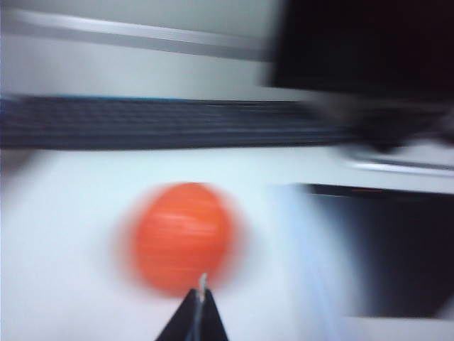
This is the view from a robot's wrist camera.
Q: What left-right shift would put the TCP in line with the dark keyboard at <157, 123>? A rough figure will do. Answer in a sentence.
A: The sideways correction needed to align the end effector with the dark keyboard at <157, 123> is 9 cm to the left.
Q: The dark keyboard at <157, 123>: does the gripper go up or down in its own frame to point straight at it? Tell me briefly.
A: Go down.
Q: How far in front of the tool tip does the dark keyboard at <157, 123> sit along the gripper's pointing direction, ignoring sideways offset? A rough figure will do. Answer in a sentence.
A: Along where the gripper points, the separation between its tips and the dark keyboard at <157, 123> is 31 cm.
